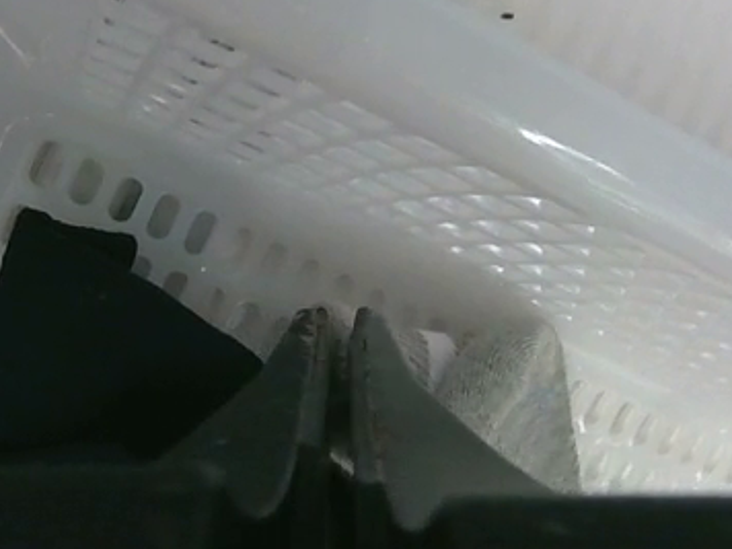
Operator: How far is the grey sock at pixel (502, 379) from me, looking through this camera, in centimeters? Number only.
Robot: 20.2
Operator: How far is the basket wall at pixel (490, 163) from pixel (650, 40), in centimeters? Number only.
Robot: 12.7
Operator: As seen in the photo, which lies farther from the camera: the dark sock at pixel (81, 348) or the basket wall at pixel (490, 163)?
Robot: dark sock
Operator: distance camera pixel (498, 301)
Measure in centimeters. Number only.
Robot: 21.0
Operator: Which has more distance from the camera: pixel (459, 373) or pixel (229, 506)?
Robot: pixel (459, 373)
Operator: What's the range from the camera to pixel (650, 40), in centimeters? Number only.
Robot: 20.9
